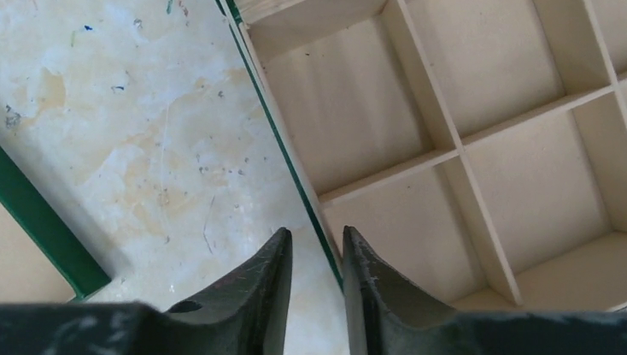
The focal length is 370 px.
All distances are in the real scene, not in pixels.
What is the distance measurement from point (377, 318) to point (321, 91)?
14.8 cm

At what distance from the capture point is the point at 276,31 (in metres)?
0.160

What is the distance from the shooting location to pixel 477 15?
0.195 metres

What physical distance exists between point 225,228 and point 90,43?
12.1 cm

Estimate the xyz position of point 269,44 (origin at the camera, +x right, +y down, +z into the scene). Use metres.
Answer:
(-0.020, -0.061, 0.172)

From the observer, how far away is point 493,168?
19.7cm

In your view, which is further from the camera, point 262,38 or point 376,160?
point 376,160

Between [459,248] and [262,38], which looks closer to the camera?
[262,38]

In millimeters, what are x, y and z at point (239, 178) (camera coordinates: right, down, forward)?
(-40, 1, 203)

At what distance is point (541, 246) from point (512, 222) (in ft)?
0.073

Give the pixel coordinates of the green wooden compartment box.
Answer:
(284, 147)

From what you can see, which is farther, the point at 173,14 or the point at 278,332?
the point at 173,14

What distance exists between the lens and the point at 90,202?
0.666ft

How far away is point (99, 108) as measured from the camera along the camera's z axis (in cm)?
20.0

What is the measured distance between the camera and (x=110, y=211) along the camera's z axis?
203mm

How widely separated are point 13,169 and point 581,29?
0.970ft

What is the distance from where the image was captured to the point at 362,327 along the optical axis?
7.9cm

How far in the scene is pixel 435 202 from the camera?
19.7cm
